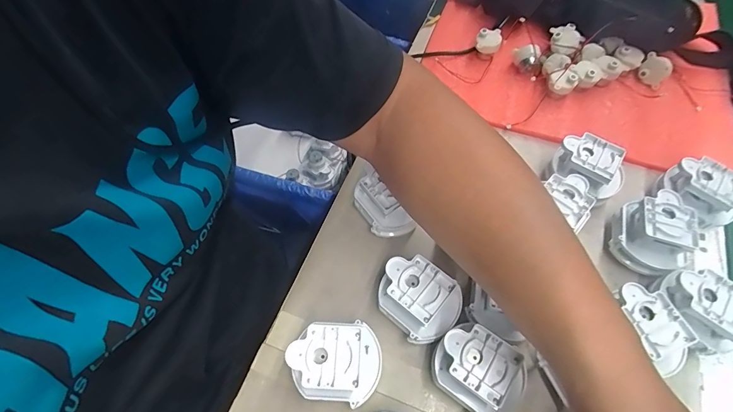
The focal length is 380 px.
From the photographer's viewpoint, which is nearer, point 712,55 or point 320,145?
point 712,55

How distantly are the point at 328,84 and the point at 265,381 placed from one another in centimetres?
24.6

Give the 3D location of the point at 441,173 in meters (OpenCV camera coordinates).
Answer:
(0.049, -0.021, 0.246)

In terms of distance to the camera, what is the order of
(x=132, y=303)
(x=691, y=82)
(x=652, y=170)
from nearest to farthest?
(x=132, y=303) < (x=652, y=170) < (x=691, y=82)

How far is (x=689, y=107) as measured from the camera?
1.550 ft

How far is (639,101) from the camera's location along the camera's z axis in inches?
18.32

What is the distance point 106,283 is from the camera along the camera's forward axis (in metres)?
0.210

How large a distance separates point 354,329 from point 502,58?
401 millimetres

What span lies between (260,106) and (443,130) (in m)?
0.132

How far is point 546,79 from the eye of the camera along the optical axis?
0.457 meters

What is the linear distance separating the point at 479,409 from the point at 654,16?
512 mm

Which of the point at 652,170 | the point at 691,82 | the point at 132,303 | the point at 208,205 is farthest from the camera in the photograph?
the point at 691,82

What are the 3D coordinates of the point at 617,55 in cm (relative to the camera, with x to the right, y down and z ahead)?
(32.4, -19.4, 48.8)

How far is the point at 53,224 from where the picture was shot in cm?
16.1

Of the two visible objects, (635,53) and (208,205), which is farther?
(635,53)

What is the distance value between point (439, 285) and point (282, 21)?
22.5 centimetres

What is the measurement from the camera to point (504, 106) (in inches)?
18.63

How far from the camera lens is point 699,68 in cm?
49.8

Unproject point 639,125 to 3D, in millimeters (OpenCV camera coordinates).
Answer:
(336, -99, 465)

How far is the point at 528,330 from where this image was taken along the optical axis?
0.227 meters

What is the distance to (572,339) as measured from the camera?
0.201 metres

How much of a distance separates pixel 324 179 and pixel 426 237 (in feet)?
1.307

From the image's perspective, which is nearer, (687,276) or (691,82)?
(687,276)
